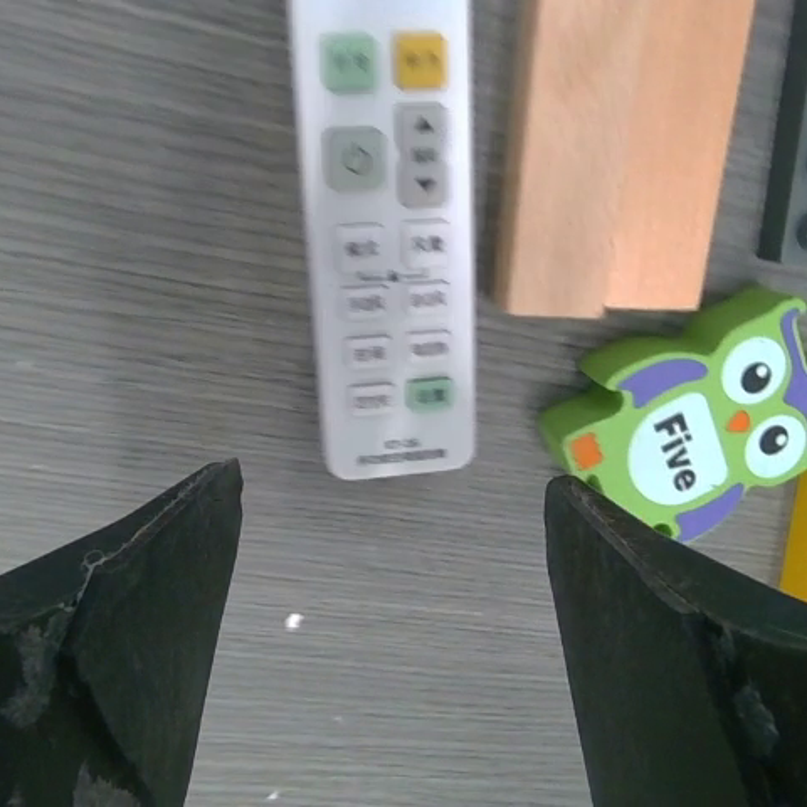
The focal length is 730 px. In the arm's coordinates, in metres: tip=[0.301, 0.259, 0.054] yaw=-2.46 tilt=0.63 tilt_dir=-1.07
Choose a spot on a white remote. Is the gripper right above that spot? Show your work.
White remote: pixel (377, 51)
Where the gripper would land: (379, 453)
Gap right in the picture ≈ 0.000 m
Gap up in the picture ≈ 0.085 m
Picture right, in the arm's axes = (cos(yaw), sin(yaw)) = (cos(-2.46), sin(-2.46)) = (-0.777, -0.630)
Picture up, in the arm's axes = (-sin(yaw), cos(yaw)) = (0.630, -0.777)
Move = gap right · picture right + gap up · picture up = 0.000 · (-0.777, -0.630) + 0.085 · (0.630, -0.777) = (0.054, -0.066) m
Goal = tip + move = (0.301, 0.259) + (0.054, -0.066) = (0.355, 0.193) m
Length of the move = √(0.054² + (-0.066)²) = 0.085 m
Lined up (within 0.02 m)? 0.085 ≥ 0.02, so no
